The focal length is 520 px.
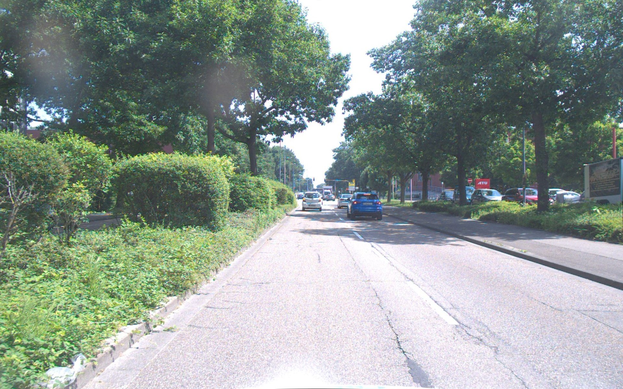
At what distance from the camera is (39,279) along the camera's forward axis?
5724 mm

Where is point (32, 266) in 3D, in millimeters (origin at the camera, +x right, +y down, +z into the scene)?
(-3962, 996, 7297)

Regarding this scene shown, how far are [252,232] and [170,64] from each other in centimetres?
681

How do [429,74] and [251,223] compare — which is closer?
[251,223]

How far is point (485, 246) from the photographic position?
15.7 metres

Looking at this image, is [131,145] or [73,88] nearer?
[73,88]

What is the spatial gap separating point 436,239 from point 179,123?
31.3 m

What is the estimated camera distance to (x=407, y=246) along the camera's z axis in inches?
624

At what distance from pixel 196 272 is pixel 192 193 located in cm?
472

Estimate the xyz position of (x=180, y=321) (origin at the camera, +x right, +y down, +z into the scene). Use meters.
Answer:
(-1.61, 1.46, 6.17)

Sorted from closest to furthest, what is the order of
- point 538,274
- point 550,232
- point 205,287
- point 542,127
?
1. point 205,287
2. point 538,274
3. point 550,232
4. point 542,127

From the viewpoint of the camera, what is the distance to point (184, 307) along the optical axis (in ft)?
22.7

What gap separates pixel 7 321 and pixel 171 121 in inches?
1637

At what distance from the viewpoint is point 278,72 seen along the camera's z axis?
22.3 meters

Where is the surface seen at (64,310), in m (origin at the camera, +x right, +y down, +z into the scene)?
(-2.44, 1.09, 5.06)

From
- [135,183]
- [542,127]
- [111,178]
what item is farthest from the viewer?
[542,127]

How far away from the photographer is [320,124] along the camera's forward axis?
3580 centimetres

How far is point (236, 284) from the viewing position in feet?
28.5

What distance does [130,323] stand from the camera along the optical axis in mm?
5091

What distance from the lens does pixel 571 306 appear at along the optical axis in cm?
735

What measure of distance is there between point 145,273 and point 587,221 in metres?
13.9

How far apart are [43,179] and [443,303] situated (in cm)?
616

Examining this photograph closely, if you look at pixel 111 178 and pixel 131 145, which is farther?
pixel 131 145
